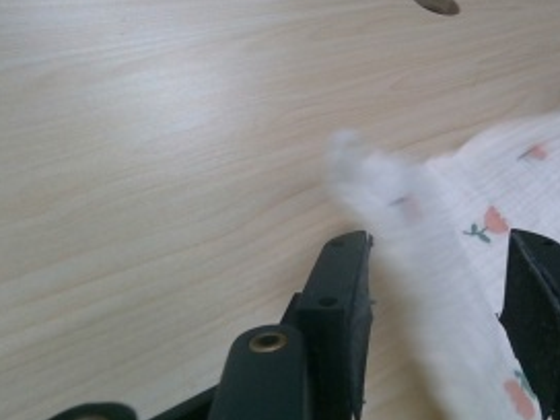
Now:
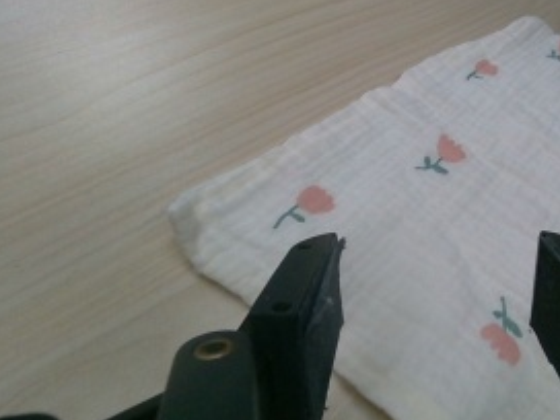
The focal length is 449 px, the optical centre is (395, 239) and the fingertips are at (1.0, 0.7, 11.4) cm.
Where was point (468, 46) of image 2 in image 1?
[526, 127]
